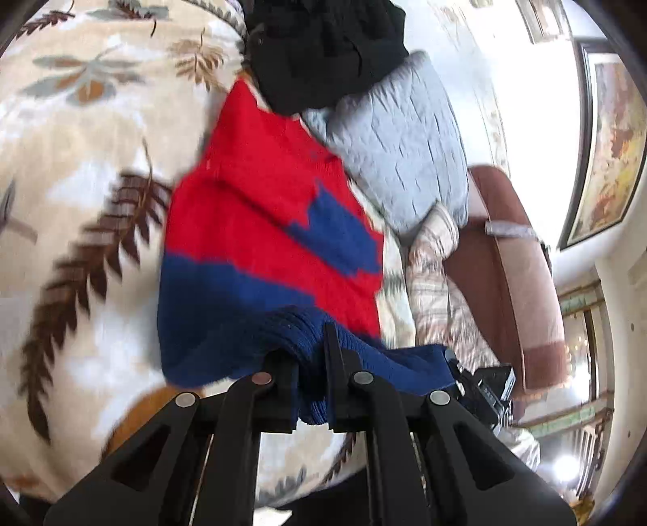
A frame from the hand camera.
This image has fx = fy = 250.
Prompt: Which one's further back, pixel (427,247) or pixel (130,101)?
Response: pixel (427,247)

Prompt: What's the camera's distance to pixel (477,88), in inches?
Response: about 23.5 inches

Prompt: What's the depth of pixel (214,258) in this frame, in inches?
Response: about 8.1 inches

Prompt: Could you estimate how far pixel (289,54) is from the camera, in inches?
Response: about 12.6 inches

